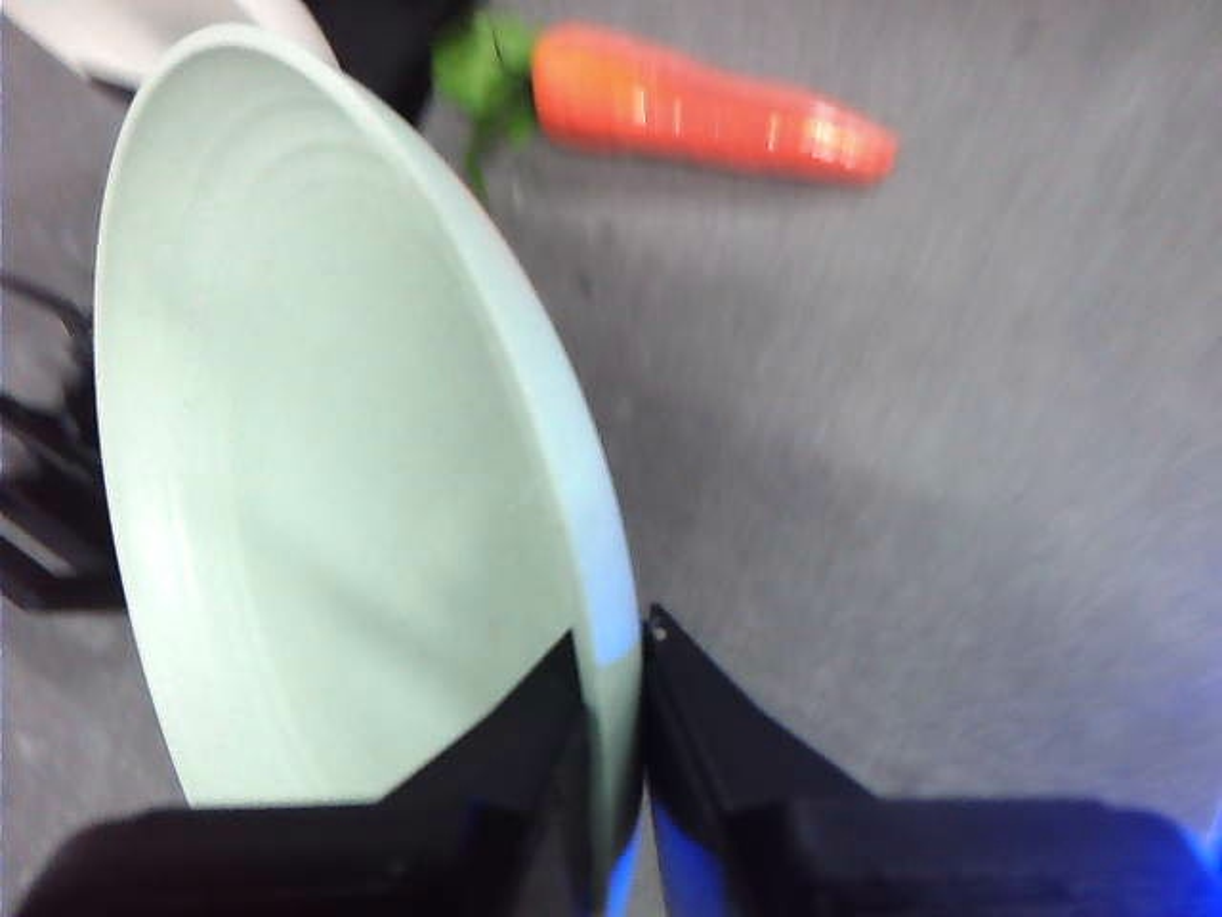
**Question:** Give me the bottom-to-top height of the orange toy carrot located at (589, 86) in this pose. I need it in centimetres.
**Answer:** I'd say 4.2 cm.

